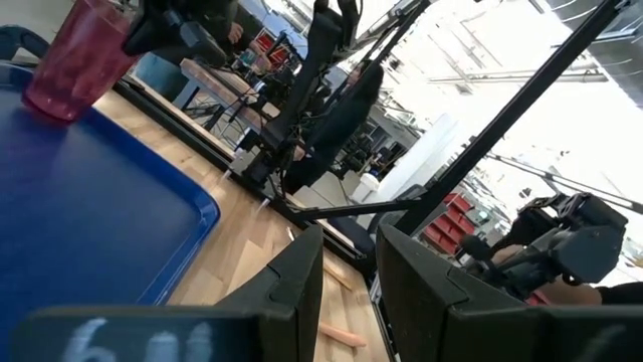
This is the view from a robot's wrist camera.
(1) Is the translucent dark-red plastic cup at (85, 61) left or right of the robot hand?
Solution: Left.
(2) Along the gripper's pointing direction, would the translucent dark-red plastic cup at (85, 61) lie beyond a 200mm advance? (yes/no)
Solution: Yes.
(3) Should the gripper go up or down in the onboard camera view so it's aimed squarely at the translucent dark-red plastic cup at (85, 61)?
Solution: Up.
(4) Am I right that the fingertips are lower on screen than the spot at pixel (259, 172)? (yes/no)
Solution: Yes.
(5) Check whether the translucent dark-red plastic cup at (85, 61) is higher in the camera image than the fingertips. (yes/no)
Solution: Yes.
